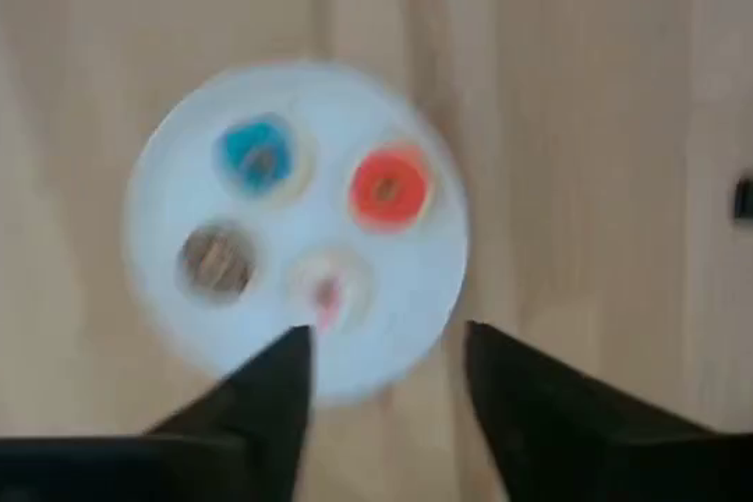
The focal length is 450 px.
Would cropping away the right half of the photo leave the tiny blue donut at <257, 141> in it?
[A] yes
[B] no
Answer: A
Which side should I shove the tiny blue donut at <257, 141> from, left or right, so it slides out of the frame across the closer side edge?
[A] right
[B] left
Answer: A
